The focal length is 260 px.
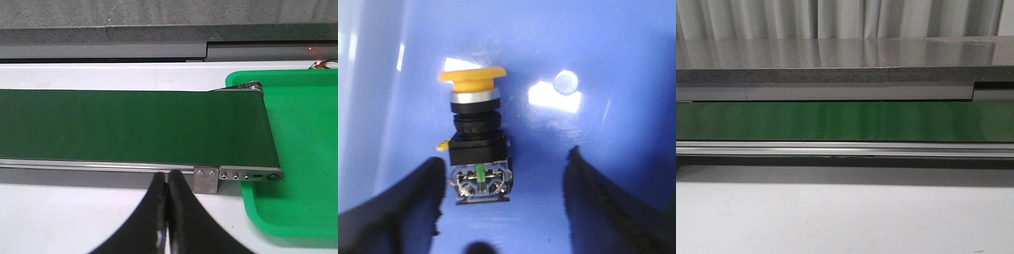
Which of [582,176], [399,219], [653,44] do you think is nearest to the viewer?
[399,219]

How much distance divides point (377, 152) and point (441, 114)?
49 mm

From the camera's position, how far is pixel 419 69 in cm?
17.1

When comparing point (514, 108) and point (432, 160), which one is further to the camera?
point (514, 108)

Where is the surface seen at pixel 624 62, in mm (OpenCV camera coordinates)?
(75, -34, 168)

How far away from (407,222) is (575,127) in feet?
0.404

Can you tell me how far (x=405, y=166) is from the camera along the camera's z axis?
0.181 m

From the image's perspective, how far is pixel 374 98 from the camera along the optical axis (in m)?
0.161

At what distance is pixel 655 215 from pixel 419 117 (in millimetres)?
147

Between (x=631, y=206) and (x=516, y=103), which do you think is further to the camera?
(x=516, y=103)

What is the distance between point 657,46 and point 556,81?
66mm

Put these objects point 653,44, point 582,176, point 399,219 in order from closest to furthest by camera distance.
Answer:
point 399,219
point 582,176
point 653,44

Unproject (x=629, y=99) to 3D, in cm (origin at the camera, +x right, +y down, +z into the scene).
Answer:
(8.0, -1.0, 17.0)

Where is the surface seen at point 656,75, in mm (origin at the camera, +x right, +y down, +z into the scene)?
(96, -25, 167)

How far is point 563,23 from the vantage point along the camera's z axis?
16.6 centimetres

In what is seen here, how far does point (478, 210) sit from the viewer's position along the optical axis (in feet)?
0.608

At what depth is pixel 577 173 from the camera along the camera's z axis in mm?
103

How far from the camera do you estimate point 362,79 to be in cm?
14.9

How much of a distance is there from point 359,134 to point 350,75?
0.037 metres

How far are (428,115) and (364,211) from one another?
107 mm

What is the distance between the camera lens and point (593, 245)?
3.41 inches

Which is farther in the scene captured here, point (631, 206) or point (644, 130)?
point (644, 130)

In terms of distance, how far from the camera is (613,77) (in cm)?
16.9
